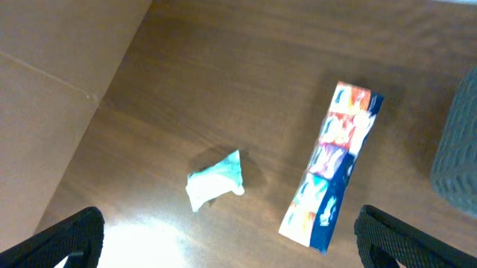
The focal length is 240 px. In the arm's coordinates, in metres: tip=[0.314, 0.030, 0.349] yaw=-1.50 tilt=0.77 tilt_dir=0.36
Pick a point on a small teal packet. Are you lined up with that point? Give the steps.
Small teal packet: pixel (212, 182)
Spot straight below the gripper: (289, 207)
Gap right in the picture ≈ -0.136 m
Gap up in the picture ≈ 0.043 m
Picture right, in the arm's axes = (cos(yaw), sin(yaw)) = (cos(-1.50), sin(-1.50)) = (0.071, -0.997)
Picture up, in the arm's axes = (-sin(yaw), cos(yaw)) = (0.997, 0.071)
Move = gap right * picture right + gap up * picture up = -0.136 * (0.071, -0.997) + 0.043 * (0.997, 0.071) = (0.033, 0.139) m
New position = tip + move = (0.314, 0.030) + (0.033, 0.139) = (0.347, 0.169) m
Length of the move = sqrt(0.033^2 + 0.139^2) = 0.143 m
Lined up (within 0.02 m)? 0.143 >= 0.02, so no
